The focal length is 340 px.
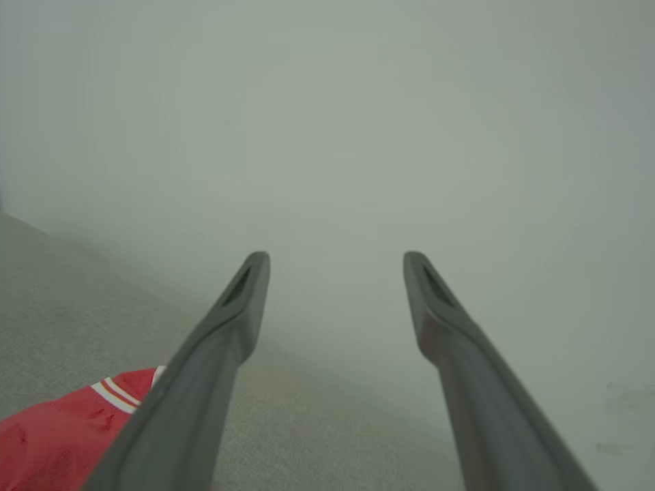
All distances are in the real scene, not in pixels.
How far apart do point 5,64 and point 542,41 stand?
1.054m

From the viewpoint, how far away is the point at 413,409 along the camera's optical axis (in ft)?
1.852

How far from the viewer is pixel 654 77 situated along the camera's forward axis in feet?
1.183

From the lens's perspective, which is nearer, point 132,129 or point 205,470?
point 205,470

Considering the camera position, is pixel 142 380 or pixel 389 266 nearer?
pixel 142 380

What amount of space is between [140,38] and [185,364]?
0.715 meters

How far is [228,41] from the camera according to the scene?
20.83 inches

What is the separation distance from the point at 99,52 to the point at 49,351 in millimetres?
576

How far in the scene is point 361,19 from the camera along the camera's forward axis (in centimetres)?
45.6

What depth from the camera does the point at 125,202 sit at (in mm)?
679

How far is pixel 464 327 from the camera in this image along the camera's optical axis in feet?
0.249

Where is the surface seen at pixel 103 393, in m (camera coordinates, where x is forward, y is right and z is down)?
(0.263, -0.180, 0.119)

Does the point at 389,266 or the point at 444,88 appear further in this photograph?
the point at 389,266

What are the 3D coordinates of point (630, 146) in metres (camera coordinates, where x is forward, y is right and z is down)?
(0.385, 0.369, -0.121)

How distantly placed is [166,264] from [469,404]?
71.0 centimetres

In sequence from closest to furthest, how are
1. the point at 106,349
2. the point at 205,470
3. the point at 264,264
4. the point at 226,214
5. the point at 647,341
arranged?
1. the point at 205,470
2. the point at 264,264
3. the point at 106,349
4. the point at 647,341
5. the point at 226,214

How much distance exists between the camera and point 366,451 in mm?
361

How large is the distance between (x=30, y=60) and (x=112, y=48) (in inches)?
9.84

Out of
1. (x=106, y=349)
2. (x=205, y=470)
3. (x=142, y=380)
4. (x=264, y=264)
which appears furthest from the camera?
(x=106, y=349)

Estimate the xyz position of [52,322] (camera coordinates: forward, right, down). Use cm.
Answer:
(36.9, -31.0, 8.7)

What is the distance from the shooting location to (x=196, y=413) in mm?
63

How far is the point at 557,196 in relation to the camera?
42.5 cm

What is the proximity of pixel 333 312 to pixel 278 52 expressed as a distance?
0.426 metres
